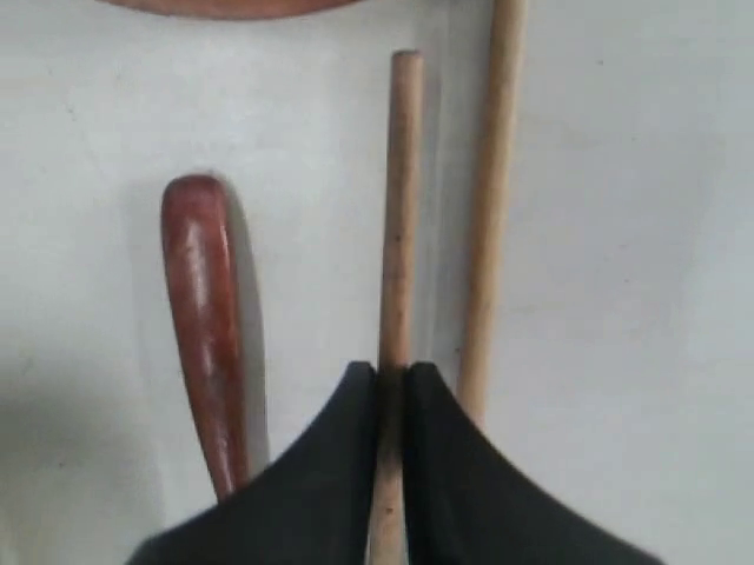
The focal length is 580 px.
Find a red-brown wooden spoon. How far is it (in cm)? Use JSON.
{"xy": [200, 265], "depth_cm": 12.5}
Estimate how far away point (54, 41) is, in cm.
12.3
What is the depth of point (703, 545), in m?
0.162
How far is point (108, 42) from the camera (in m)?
0.123
